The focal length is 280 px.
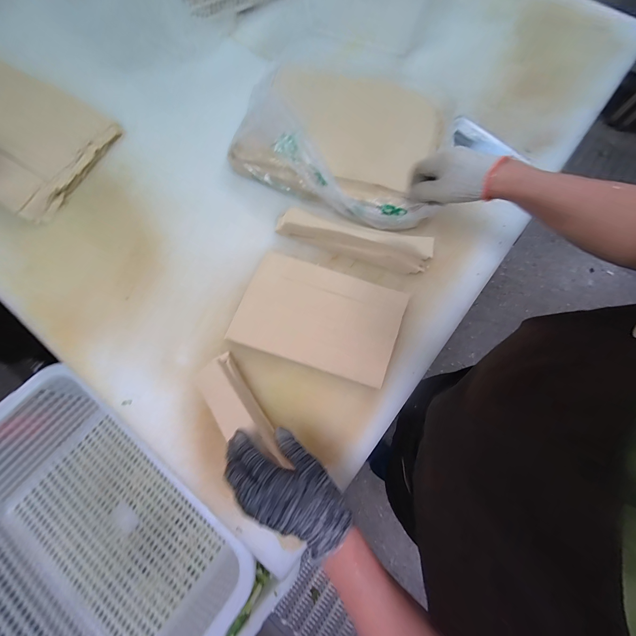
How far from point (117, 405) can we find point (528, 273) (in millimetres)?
1924

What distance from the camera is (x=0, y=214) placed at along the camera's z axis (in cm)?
55.0

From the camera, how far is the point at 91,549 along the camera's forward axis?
0.61m

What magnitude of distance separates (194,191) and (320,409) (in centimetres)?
55.7

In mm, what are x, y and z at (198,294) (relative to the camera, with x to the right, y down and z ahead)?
(-229, -46, 536)

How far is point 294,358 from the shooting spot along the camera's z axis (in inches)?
18.37

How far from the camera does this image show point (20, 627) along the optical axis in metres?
0.52

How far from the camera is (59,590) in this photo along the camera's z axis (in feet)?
1.95

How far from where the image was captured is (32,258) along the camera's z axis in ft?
1.74

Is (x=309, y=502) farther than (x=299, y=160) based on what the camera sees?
No

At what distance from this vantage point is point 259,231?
0.58 metres

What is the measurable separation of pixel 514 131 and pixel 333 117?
49.5 centimetres

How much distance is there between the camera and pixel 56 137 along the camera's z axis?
593 millimetres

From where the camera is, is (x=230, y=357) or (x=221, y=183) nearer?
(x=230, y=357)

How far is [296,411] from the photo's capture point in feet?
1.55

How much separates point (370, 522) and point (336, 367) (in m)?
1.09

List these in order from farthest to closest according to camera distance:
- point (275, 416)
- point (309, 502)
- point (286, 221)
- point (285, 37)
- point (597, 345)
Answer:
1. point (285, 37)
2. point (286, 221)
3. point (275, 416)
4. point (309, 502)
5. point (597, 345)

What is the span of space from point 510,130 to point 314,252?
67.0cm

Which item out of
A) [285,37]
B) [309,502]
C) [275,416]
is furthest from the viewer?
[285,37]

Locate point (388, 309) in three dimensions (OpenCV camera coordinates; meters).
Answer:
(0.128, -0.016, 0.501)

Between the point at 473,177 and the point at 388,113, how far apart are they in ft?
1.30

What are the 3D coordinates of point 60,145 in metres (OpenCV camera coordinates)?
(-0.544, -0.365, 0.588)

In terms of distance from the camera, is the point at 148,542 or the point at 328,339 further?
the point at 148,542
